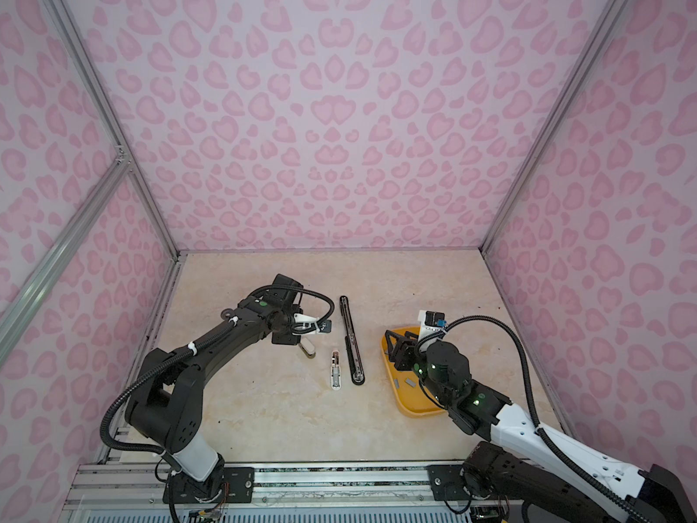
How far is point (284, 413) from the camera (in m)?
0.856
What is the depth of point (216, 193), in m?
1.082
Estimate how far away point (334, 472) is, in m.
0.780
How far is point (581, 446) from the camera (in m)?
0.478
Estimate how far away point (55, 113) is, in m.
0.721
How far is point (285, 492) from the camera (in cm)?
74.0
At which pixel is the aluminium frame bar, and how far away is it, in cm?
(118, 164), 91.1 cm
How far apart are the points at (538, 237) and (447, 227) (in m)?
0.287
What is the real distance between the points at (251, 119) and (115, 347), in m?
0.752
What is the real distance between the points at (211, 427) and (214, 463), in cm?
20.1
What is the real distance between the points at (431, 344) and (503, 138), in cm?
70.4
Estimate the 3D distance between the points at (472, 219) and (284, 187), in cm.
68.1
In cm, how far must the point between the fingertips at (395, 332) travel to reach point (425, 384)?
16.5
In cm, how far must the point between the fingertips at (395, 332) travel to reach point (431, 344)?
18.1
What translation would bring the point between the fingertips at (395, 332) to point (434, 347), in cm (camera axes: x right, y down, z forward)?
2.7, -0.4, -18.5
